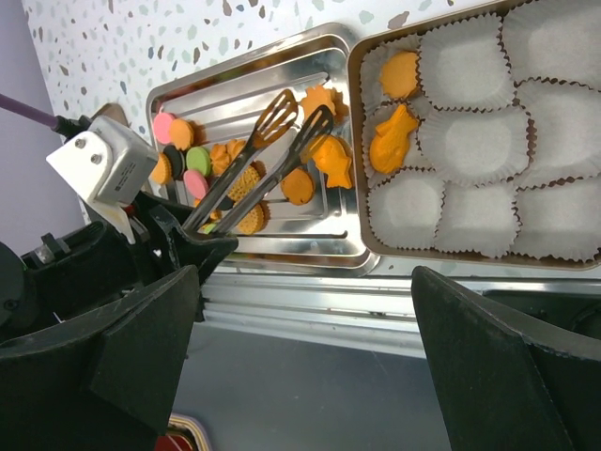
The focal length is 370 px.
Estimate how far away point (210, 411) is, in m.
0.650
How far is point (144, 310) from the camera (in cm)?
10.0
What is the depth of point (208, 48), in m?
0.458
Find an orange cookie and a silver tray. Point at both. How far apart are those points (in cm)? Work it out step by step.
Orange cookie: pixel (297, 187), depth ≈ 42.6 cm
Silver tray: pixel (314, 239), depth ≈ 44.0 cm
Gap across the image ≈ 6.3 cm
Depth gap = 44.0 - 42.6 = 1.4 cm
Total distance = √(gap across the image² + depth gap²) = √(6.3² + 1.4²) = 6.5 cm
